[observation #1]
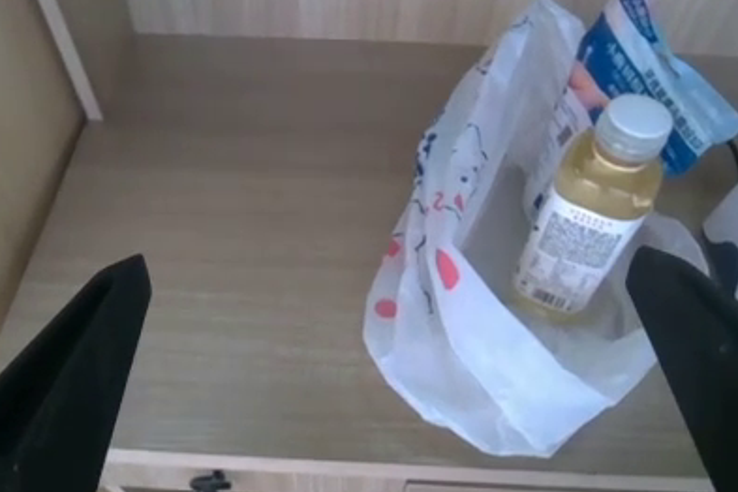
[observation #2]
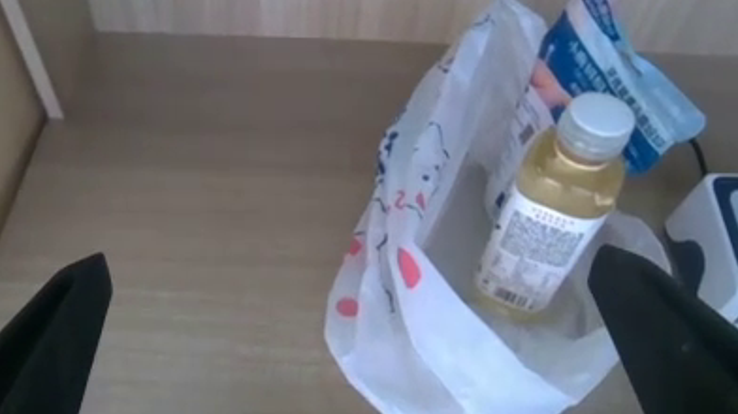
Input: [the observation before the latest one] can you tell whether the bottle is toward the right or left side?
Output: right
